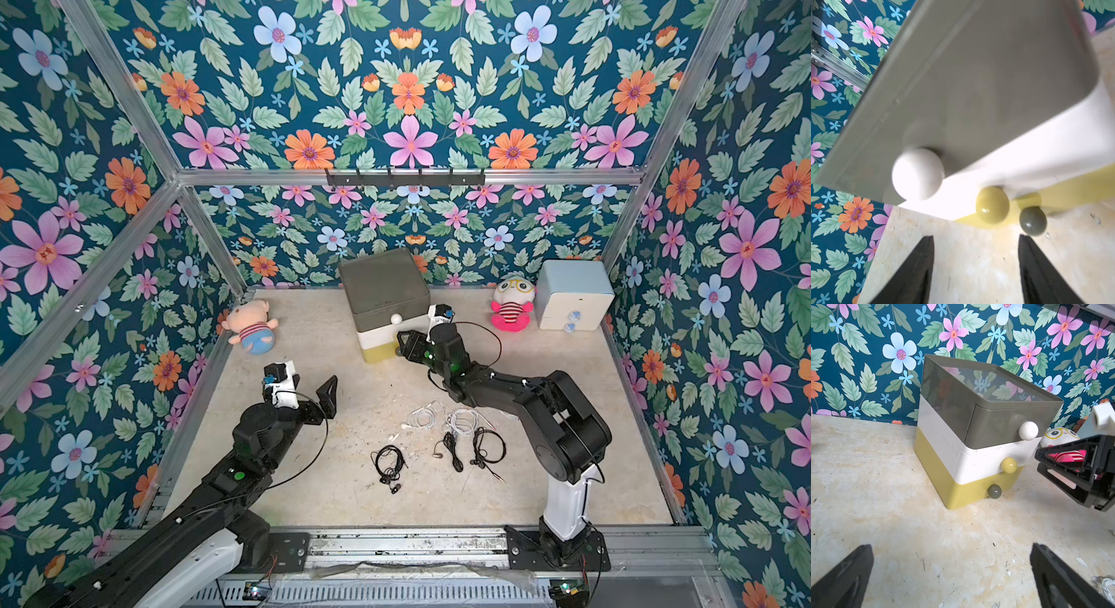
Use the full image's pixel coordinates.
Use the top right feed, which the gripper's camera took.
Is the mustard knob seen at (x=992, y=205) less than 8 cm from where the fingers end?
yes
